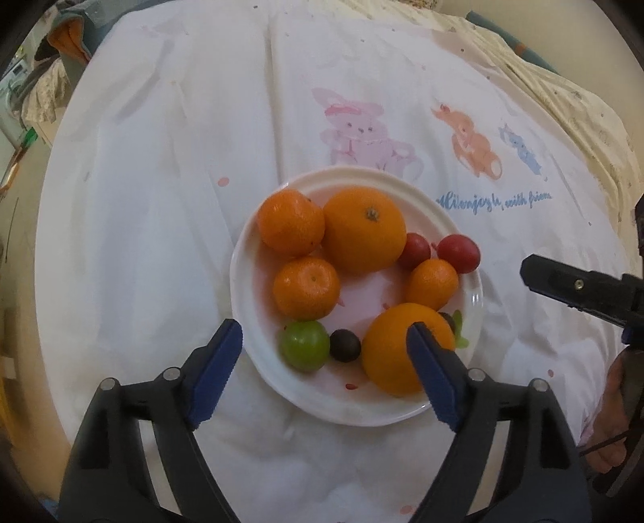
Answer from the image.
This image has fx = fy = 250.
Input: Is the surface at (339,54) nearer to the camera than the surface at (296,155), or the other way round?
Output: surface at (296,155)
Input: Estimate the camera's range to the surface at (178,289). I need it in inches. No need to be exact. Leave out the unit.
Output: 6
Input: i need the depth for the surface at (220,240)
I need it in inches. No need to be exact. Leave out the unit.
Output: 7
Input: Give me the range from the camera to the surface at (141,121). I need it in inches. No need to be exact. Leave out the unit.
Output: 7
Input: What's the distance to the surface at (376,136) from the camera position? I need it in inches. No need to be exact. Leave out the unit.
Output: 10
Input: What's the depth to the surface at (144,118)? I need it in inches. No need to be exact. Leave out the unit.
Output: 7
